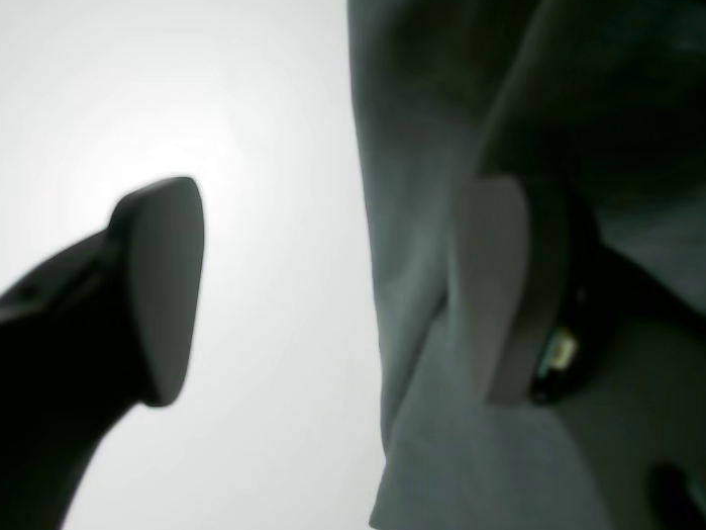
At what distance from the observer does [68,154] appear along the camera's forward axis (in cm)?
17.4

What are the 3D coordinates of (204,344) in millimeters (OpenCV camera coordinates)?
(-55, 29, 203)

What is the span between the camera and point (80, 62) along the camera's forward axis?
16.0cm

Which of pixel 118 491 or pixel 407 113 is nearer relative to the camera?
pixel 407 113

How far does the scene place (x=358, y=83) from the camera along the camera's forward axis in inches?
5.53

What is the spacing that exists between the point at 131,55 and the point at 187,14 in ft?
0.071

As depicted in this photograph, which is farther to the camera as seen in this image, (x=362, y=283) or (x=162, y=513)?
(x=162, y=513)

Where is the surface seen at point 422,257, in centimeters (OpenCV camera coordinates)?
(2.1, -0.3, 16.6)

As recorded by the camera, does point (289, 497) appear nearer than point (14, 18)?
No

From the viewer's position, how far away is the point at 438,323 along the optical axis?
175 millimetres

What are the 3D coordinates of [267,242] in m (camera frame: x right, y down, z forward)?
(-0.028, -0.008, 0.180)

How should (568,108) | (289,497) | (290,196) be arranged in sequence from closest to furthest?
(568,108), (290,196), (289,497)

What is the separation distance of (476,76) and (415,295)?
0.234ft

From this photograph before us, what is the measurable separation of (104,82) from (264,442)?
146 millimetres

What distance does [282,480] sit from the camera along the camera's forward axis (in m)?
0.233

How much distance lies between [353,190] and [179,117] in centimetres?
5.7

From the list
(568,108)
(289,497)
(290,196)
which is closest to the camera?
(568,108)

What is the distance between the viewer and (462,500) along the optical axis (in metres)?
0.204

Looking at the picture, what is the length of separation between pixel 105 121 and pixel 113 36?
0.026 meters

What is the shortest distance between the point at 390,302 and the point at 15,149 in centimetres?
13.2

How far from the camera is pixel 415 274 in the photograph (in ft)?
0.560

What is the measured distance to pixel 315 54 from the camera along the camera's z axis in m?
0.151

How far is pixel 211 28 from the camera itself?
0.151 metres
